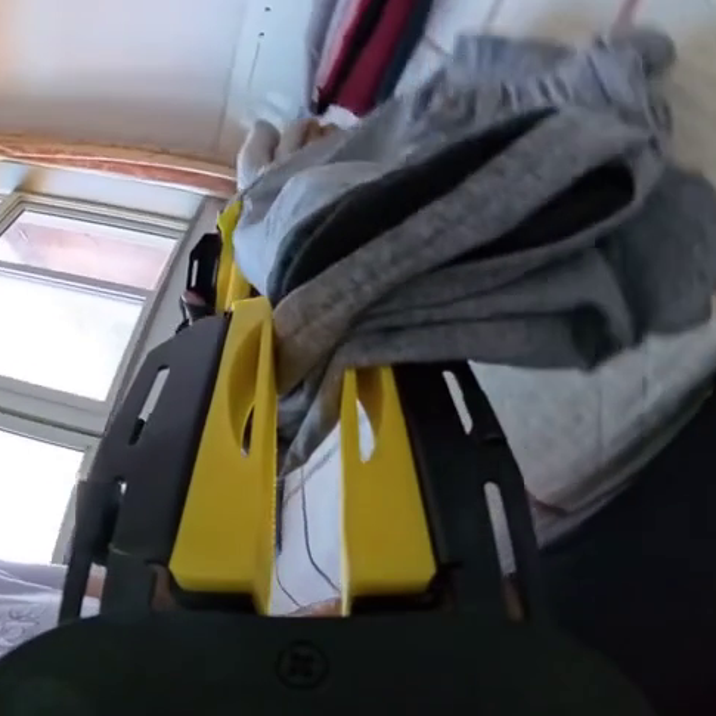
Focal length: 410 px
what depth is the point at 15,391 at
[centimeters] 116.5
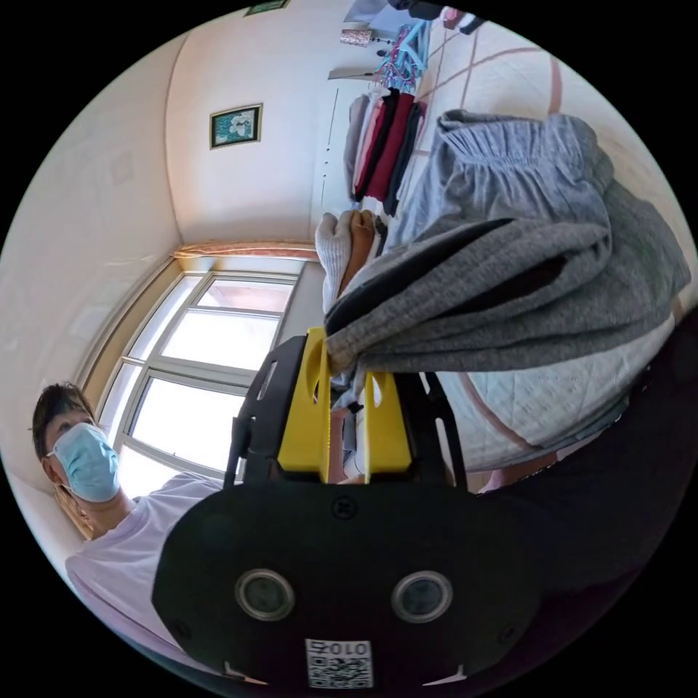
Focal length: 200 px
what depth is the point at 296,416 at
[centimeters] 7.3
